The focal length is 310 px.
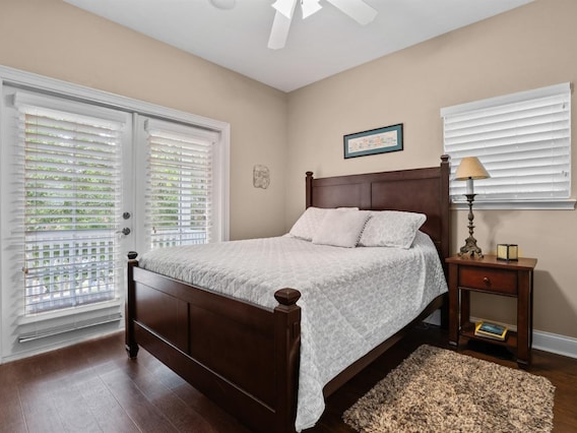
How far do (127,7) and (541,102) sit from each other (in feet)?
11.1

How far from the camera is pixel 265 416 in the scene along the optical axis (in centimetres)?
127

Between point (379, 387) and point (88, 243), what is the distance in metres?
2.46

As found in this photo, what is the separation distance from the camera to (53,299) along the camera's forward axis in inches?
94.7

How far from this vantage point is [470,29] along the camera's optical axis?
270 cm

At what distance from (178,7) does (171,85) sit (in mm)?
754

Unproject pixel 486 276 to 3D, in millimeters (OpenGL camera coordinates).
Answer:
(1435, -440, -2219)

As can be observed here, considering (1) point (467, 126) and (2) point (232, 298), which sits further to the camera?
(1) point (467, 126)

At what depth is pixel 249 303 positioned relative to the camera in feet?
4.44

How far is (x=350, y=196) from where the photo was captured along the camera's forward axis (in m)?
3.45

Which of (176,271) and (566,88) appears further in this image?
(566,88)

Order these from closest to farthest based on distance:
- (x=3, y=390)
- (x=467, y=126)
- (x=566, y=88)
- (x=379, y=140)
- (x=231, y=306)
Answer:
(x=231, y=306) < (x=3, y=390) < (x=566, y=88) < (x=467, y=126) < (x=379, y=140)

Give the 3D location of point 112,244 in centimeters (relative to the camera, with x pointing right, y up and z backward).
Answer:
(-156, -25, -273)

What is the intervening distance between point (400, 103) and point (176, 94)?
7.54ft

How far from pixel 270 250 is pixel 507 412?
1.68 meters

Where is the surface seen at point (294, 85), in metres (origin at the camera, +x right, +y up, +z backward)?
(0.07, 1.72, -4.05)

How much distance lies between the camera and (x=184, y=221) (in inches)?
127

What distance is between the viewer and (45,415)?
1.63 metres

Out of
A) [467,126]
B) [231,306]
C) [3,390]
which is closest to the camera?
[231,306]

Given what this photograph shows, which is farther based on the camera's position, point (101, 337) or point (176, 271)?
point (101, 337)

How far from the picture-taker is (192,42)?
3.01 m

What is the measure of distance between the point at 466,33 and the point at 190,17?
2428 millimetres

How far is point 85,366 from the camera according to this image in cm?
215
